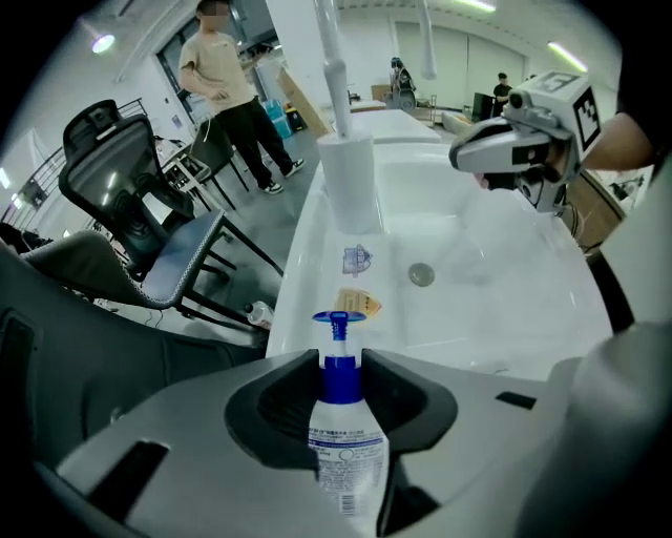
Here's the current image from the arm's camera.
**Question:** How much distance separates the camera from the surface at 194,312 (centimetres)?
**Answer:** 60.9

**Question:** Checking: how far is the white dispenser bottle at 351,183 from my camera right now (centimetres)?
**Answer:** 14.7

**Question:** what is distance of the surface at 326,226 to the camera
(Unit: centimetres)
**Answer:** 20.9

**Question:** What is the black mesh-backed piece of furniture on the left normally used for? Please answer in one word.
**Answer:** Sitting

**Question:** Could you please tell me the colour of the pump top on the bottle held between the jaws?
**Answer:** The pump top is blue.

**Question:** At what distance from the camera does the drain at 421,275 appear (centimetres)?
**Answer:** 32.8

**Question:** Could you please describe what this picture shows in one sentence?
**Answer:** A gripper holds a pump bottle in front of a white sink, with another gripper device on the right and chairs and people in the room behind.

